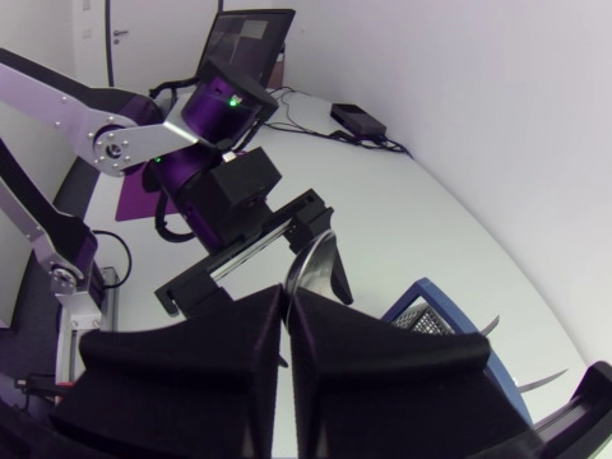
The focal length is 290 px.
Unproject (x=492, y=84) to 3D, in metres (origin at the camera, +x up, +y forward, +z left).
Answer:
(0.377, 0.589, -0.510)

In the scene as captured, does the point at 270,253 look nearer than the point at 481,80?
Yes

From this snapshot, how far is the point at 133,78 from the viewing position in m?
1.966

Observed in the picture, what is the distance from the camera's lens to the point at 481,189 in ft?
2.349

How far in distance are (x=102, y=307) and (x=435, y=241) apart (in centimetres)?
67.8

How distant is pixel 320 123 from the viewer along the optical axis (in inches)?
42.16

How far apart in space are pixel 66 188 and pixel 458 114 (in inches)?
95.13

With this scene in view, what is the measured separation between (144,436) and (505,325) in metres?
0.642

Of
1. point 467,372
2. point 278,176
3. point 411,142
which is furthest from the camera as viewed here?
point 411,142

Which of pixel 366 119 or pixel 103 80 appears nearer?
pixel 366 119

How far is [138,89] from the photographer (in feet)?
6.729

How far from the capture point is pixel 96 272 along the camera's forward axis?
1.132ft

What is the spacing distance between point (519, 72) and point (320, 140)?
2.198ft

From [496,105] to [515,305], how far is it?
0.505m

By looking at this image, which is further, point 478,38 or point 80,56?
point 80,56

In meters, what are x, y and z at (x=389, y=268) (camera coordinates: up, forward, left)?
(-0.078, 0.554, -0.165)

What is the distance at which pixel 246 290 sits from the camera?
0.470 m

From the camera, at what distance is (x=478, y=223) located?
722 mm

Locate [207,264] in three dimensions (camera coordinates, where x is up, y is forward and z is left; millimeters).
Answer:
(-25, 197, 70)

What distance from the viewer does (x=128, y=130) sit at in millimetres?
177

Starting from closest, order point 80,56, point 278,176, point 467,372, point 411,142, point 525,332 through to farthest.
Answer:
1. point 467,372
2. point 278,176
3. point 525,332
4. point 411,142
5. point 80,56

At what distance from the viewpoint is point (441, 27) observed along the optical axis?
26.37 inches

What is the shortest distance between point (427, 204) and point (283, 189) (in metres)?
0.395
